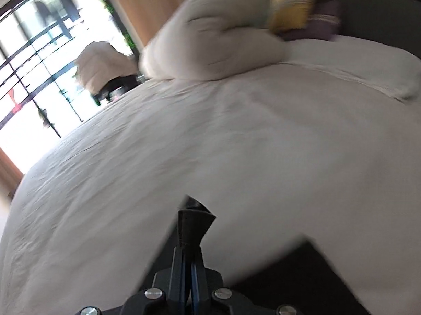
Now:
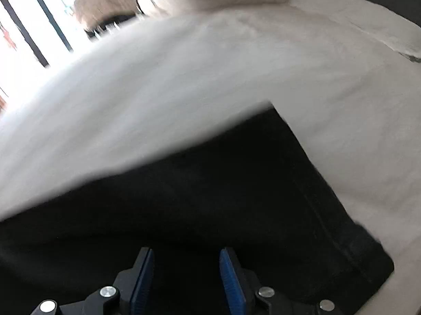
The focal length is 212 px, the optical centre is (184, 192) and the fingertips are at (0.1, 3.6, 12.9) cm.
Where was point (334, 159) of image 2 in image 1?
[358, 264]
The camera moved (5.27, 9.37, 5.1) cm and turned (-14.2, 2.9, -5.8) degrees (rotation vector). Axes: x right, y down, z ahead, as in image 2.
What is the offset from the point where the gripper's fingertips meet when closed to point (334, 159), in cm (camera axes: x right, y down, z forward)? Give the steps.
Same point in image 1: (358, 264)
Lens distortion: too large to triangulate
Estimated depth ~ 16.1 cm
Right of the camera ~ 14.2 cm
Down from the camera ~ -3.2 cm
From the fingertips = (right, down, depth) - fingertips = (14.2, -3.2, 16.1) - (0.1, 3.6, 12.9) = (14.1, -6.8, 3.2) cm
Between the fingers? no
